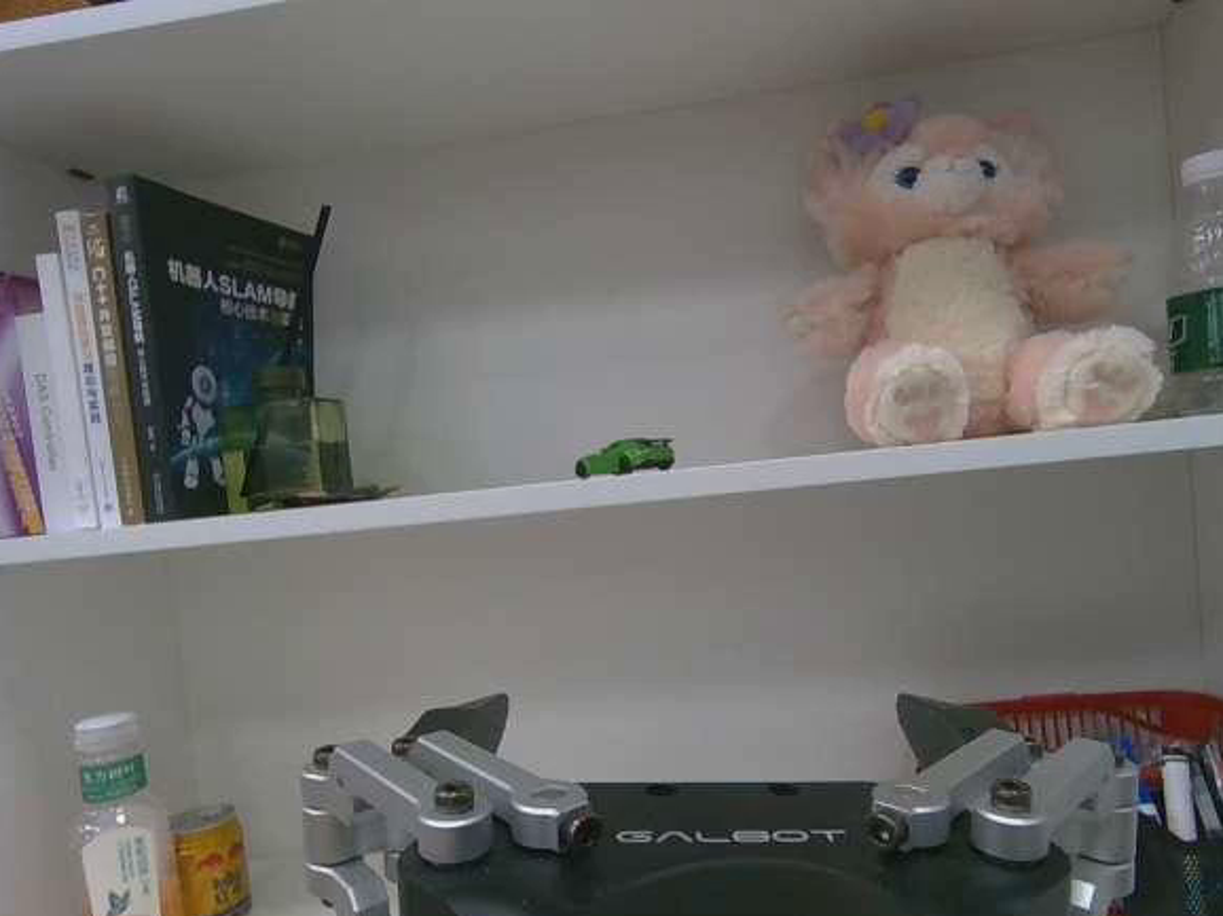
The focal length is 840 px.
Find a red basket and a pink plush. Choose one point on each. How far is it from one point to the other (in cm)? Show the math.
Red basket: at (1111, 718), depth ~ 71.0 cm
Pink plush: at (951, 312), depth ~ 58.0 cm
Gap in the image plane ~ 36.6 cm
Depth gap = 71.0 - 58.0 = 13.0 cm
Total distance = sqrt(gap in the image plane**2 + depth gap**2) = sqrt(36.6**2 + 13.0**2) = 38.8 cm
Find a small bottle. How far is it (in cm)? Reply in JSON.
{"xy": [130, 872], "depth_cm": 59.9}
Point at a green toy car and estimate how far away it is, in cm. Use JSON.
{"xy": [637, 453], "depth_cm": 55.8}
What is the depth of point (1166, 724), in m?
0.699
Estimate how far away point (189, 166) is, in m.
0.760
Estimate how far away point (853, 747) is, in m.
0.752
